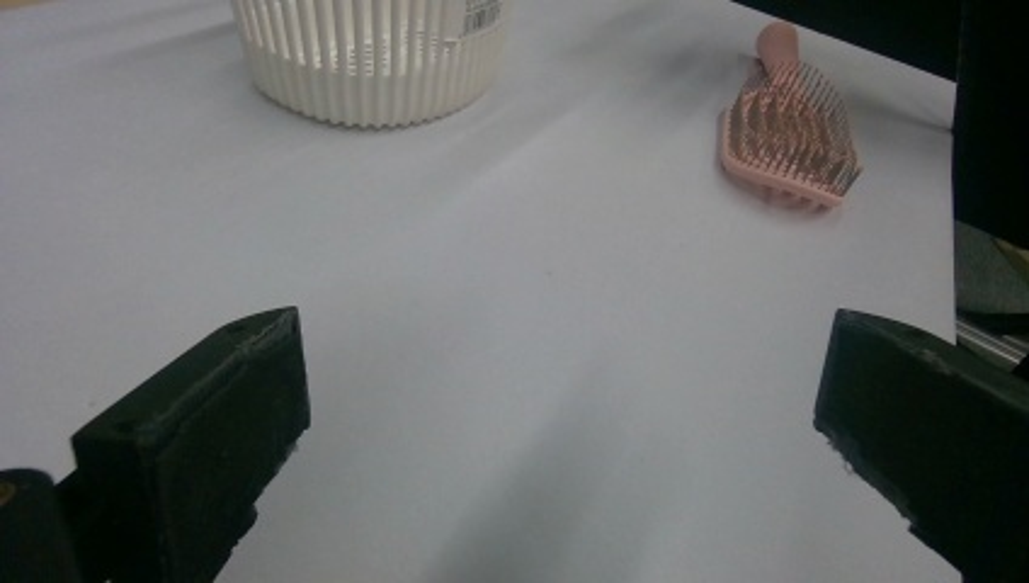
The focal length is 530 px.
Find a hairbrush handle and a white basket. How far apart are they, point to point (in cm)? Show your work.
Hairbrush handle: pixel (777, 40), depth ≈ 42.5 cm
White basket: pixel (370, 64), depth ≈ 24.4 cm
Offset in the image plane ≈ 29.8 cm
Depth offset = 42.5 - 24.4 = 18.1 cm
Straight-line distance = √(offset in the image plane² + depth offset²) = √(29.8² + 18.1²) = 34.9 cm
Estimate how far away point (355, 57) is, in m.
0.24
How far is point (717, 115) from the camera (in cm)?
35.3
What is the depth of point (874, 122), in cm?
38.7
